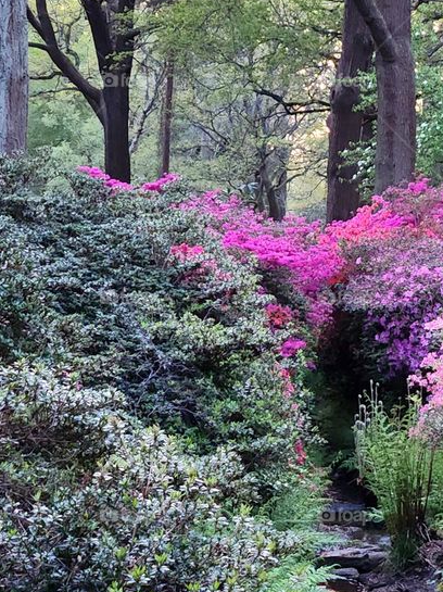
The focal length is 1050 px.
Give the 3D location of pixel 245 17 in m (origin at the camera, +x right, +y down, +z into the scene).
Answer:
(0.45, -5.20, 19.36)

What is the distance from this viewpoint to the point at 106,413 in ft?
11.8

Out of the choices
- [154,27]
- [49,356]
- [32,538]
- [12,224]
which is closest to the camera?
[32,538]

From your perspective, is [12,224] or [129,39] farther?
[129,39]

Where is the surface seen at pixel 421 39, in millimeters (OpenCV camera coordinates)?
(3743, -4800, 19134)

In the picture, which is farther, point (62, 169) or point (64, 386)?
point (62, 169)

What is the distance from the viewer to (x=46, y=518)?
3.02 meters

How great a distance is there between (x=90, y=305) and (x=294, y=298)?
457cm

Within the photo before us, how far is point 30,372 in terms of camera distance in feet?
12.0

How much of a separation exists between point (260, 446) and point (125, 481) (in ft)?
8.11

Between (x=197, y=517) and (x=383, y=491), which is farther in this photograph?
(x=383, y=491)

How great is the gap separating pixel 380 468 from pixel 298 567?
2.02 meters

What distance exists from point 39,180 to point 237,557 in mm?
4595

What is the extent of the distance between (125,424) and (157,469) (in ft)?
1.41

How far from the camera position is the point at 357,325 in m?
10.6

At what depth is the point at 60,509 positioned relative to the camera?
3.12 metres

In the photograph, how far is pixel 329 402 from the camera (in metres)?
10.9

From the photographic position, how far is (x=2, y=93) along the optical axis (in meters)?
8.45

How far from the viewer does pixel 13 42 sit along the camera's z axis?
8504 mm

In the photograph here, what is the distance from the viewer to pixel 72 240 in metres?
6.64

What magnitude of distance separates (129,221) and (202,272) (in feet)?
2.22

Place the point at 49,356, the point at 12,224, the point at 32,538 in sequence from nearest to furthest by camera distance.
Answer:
1. the point at 32,538
2. the point at 49,356
3. the point at 12,224

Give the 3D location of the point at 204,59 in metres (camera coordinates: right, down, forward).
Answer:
(-0.34, -4.86, 21.37)
